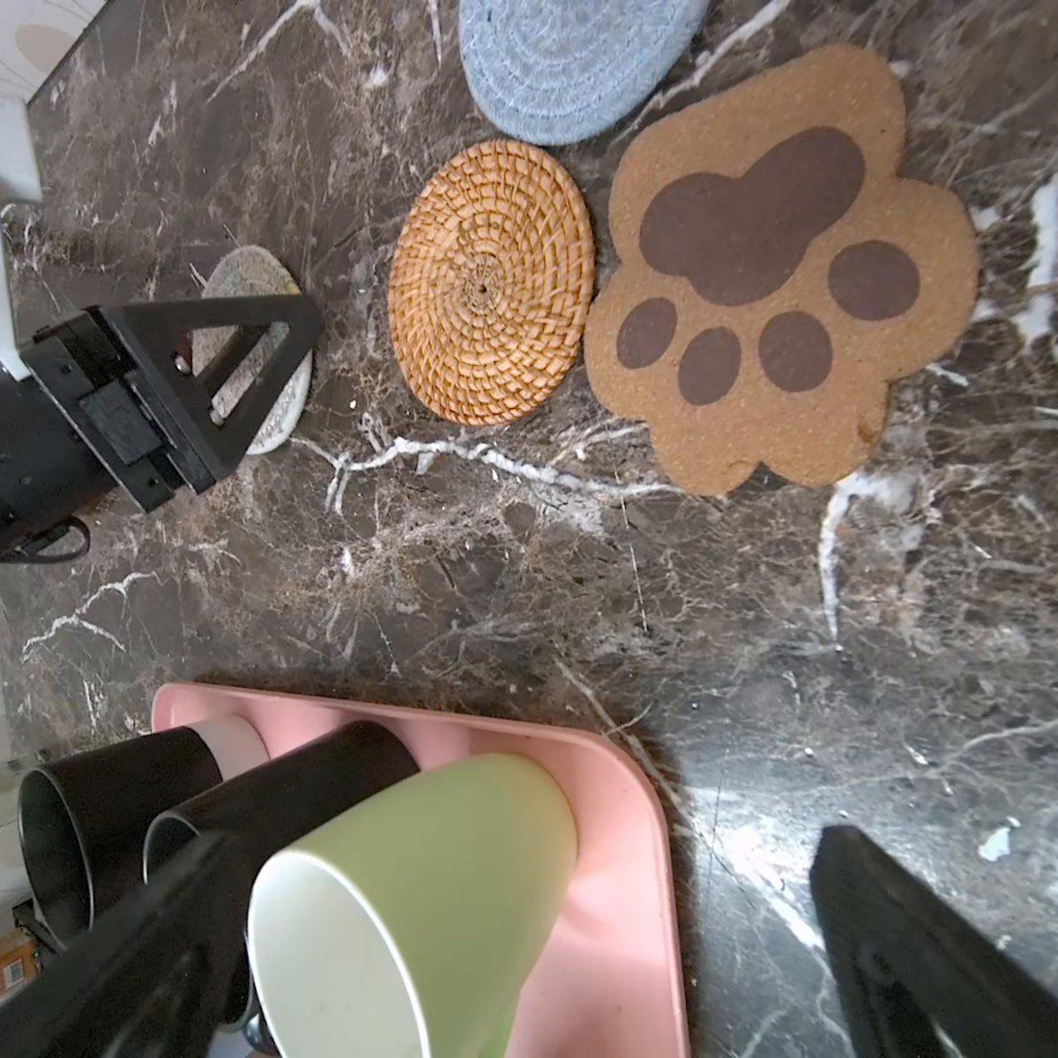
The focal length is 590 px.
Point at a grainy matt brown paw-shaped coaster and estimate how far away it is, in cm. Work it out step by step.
Pixel: (792, 288)
Edge pixels: (680, 112), (864, 459)
Size in the image = √((864 − 680)² + (459 − 112)²) = 393 px
Physical size ≈ 12.3 cm
Distance = focal length × physical size ÷ size in the image = 590 × 12.3 ÷ 393 = 18.5 cm
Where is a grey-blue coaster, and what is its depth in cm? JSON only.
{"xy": [562, 60], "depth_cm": 21.9}
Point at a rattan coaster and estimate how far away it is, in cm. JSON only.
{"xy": [492, 273], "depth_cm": 24.3}
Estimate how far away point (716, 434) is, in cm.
20.0
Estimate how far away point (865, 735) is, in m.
0.188
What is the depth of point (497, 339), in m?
0.244
